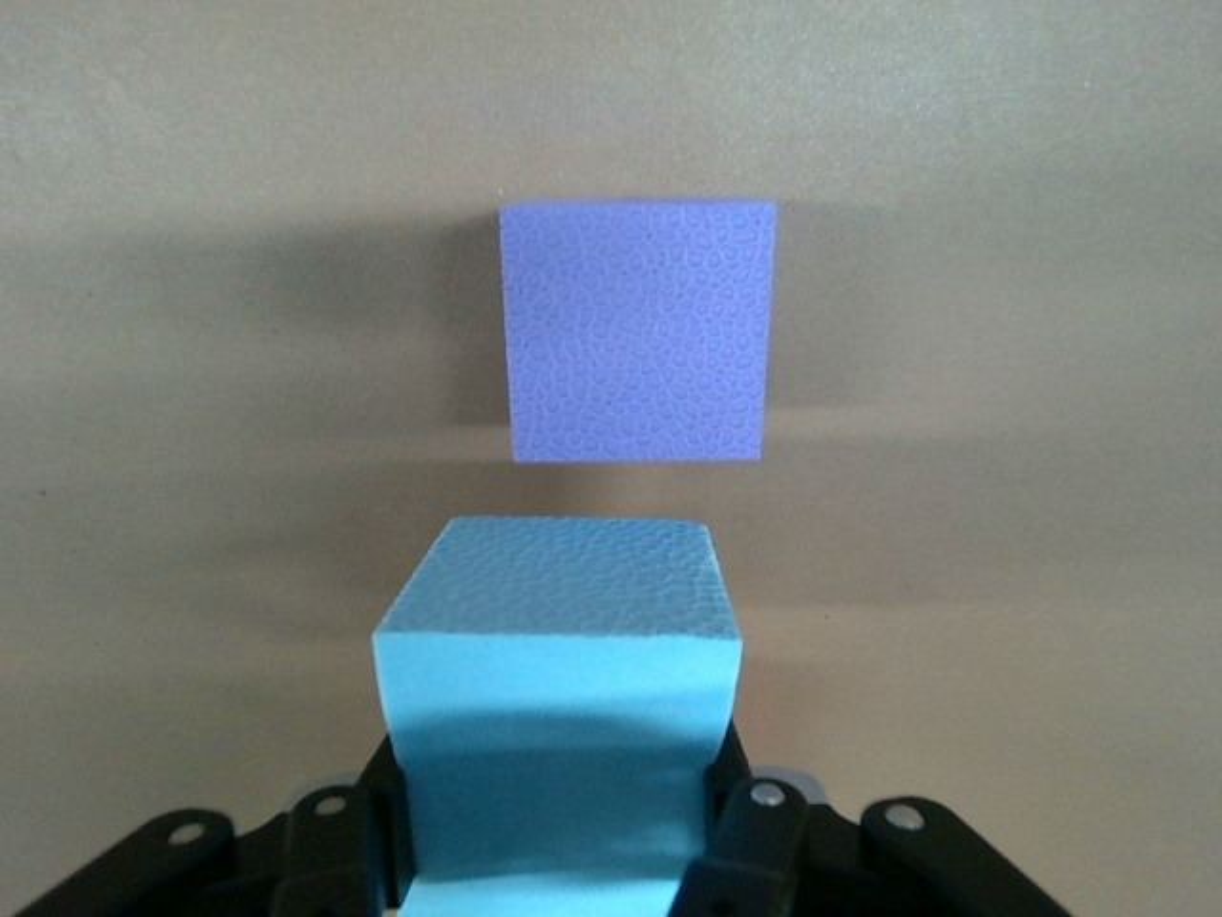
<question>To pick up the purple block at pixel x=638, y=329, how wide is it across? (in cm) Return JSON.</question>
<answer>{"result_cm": 6.0}</answer>
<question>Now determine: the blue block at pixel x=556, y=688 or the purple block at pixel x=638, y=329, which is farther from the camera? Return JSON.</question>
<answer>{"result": "purple block"}</answer>
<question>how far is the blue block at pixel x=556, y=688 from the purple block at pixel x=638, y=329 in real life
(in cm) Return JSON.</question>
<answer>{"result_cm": 8.1}</answer>
